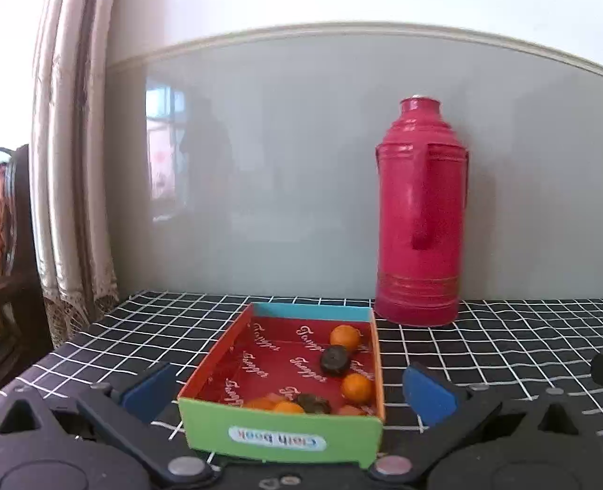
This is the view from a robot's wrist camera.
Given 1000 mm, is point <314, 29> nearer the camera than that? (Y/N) Y
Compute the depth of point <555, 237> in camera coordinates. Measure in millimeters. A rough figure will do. 612 mm
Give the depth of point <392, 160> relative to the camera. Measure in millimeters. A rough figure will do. 522 mm
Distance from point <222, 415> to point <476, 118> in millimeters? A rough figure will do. 672 mm
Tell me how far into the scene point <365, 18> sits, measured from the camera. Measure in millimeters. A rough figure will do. 614 mm
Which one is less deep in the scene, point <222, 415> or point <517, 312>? Point <222, 415>
